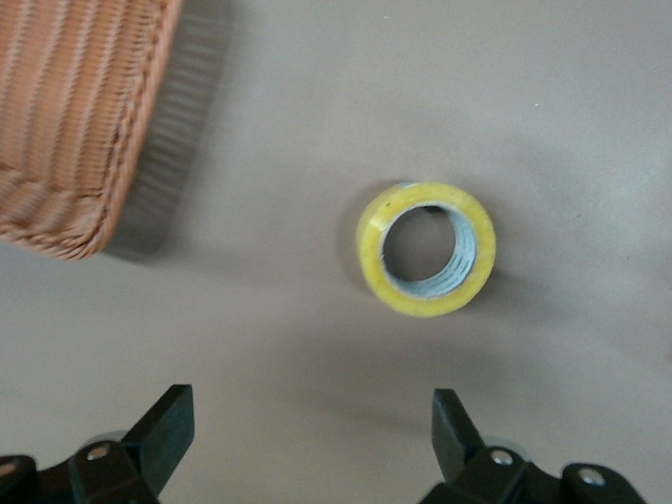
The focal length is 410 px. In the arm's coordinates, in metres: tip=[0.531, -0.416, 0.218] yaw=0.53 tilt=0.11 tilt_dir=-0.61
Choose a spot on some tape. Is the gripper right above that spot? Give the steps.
Tape: at (425, 249)
Spot straight below the gripper: (317, 281)
Gap right in the image ~ 0.100 m
Gap up in the image ~ 0.026 m
Image right, in the arm's axes = (cos(yaw), sin(yaw)) = (cos(0.53), sin(0.53)) = (0.863, 0.506)
Image up, in the arm's axes = (-sin(yaw), cos(yaw)) = (-0.506, 0.863)
Move = gap right * image right + gap up * image up = 0.100 * (0.863, 0.506) + 0.026 * (-0.506, 0.863) = (0.073, 0.073) m
New position = tip + move = (0.531, -0.416) + (0.073, 0.073) = (0.604, -0.343) m
Distance to move = sqrt(0.073**2 + 0.073**2) = 0.103 m
Lined up (within 0.02 m)? 0.103 >= 0.02, so no
